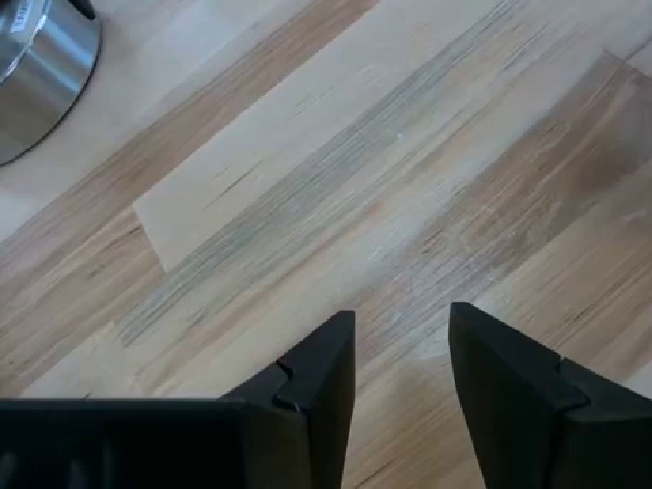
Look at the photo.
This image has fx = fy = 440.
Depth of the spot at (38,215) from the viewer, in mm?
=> 232
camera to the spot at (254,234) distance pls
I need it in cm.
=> 17.9
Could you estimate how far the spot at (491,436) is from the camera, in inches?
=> 3.1
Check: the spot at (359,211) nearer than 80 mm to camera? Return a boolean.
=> False
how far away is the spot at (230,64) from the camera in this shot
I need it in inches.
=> 8.6
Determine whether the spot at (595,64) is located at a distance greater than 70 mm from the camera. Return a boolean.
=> True
